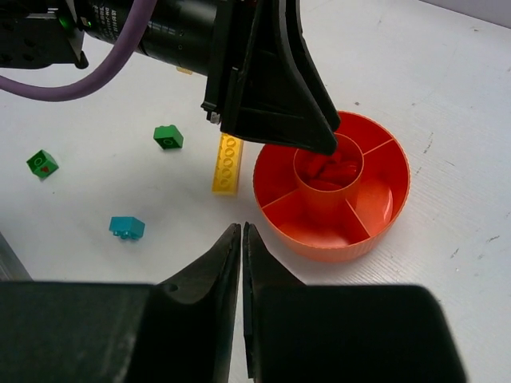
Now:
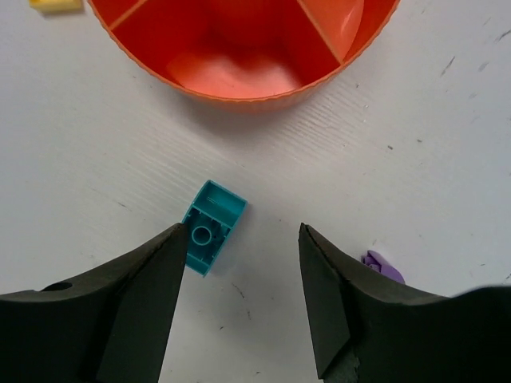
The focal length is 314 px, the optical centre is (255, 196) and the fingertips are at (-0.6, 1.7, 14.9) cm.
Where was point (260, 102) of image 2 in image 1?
[327, 250]
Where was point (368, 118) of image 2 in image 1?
[400, 278]
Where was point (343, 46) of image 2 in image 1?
[378, 229]
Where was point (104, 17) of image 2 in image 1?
[260, 203]
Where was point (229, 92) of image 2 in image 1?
[312, 243]
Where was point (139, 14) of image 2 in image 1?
[276, 204]
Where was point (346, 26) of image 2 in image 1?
[385, 219]
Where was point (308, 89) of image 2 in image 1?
[352, 246]
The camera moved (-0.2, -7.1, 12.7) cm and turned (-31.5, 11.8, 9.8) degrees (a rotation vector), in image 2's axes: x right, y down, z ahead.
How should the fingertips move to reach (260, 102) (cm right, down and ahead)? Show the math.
Same point in image 1: (327, 250)
Lens distortion: small
Corrected for the turn = (327, 250) rotated by (31.5, -11.8, -9.8) degrees = (255, 64)
Shift in y = 64 - 102 = -38 px
Pixels from centre = 64 - 196 = -132 px
Depth = (focal length * move down - pixels from centre * move ahead) / shift = (314 * (-7.1) - (-132) * 12.7) / (-38) = (-2229.4 - (-1676.4)) / (-38) = -553 / (-38) = 14.6 cm
Right of the camera = (x - centre x) * depth / focal length = (260 - 255) * 14.6 / 314 = 0.2 cm
Down from the camera = (y - centre y) * depth / focal length = (102 - 196) * 14.6 / 314 = -4.4 cm
From the fingertips = (right, down, depth) - fingertips = (0.2, -4.4, 14.6) - (-0.6, 1.7, 14.9) = (0.8, -6.1, -0.3) cm
Between the fingers? no
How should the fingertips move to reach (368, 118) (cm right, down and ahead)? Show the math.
Same point in image 1: (400, 278)
Lens distortion: small
Corrected for the turn = (400, 278) rotated by (31.5, -11.8, -9.8) degrees = (326, 82)
Shift in x = 326 - 368 = -42 px
Pixels from centre = 326 - 255 = 71 px
Depth = (focal length * move right - pixels from centre * move ahead) / shift = (314 * (-0.2) - 71 * 12.7) / (-42) = (-62.8 - 901.7) / (-42) = -964.5 / (-42) = 23.0 cm
Right of the camera = (x - centre x) * depth / focal length = (368 - 255) * 23.0 / 314 = 8.3 cm
Down from the camera = (y - centre y) * depth / focal length = (118 - 196) * 23.0 / 314 = -5.7 cm
From the fingertips = (right, down, depth) - fingertips = (8.3, -5.7, 23.0) - (-0.6, 1.7, 14.9) = (8.9, -7.4, 8.1) cm
Between the fingers? no
